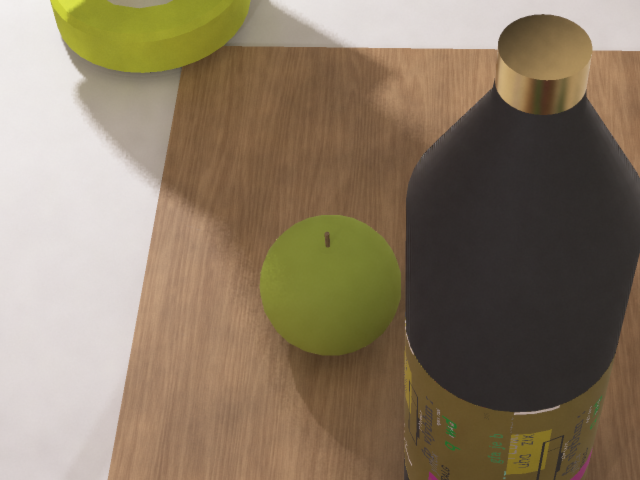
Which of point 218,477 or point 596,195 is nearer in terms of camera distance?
point 596,195

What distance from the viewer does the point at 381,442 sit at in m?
0.686

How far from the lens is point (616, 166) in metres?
0.454

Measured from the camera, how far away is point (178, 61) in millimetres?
851

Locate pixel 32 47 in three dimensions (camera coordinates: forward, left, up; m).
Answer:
(0.883, 0.194, 0.130)

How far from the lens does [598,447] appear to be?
2.224 ft

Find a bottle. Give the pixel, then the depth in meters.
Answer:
(517, 270), 0.451 meters

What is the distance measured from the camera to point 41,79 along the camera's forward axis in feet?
2.835

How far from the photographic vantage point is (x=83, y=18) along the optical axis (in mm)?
843

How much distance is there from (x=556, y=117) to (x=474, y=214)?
0.047 metres

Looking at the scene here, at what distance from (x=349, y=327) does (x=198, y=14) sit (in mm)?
268

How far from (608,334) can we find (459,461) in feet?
0.331

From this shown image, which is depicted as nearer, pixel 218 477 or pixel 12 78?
pixel 218 477

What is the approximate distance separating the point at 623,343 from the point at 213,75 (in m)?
0.319

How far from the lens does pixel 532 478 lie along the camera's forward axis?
563 millimetres

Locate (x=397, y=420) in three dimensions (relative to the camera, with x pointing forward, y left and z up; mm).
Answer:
(693, -41, -95)

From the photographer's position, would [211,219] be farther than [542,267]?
Yes

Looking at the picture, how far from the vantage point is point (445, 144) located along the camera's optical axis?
0.467 meters
